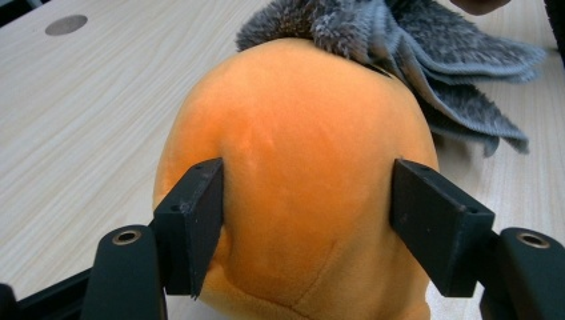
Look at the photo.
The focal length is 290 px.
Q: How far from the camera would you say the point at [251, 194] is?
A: 9.0 centimetres
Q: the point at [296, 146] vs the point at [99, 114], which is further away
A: the point at [99, 114]
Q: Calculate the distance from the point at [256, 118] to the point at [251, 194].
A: 2.4 centimetres
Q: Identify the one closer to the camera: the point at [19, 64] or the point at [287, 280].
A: the point at [287, 280]
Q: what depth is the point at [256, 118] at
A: 9.2 centimetres
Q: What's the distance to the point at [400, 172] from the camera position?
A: 9.1 centimetres
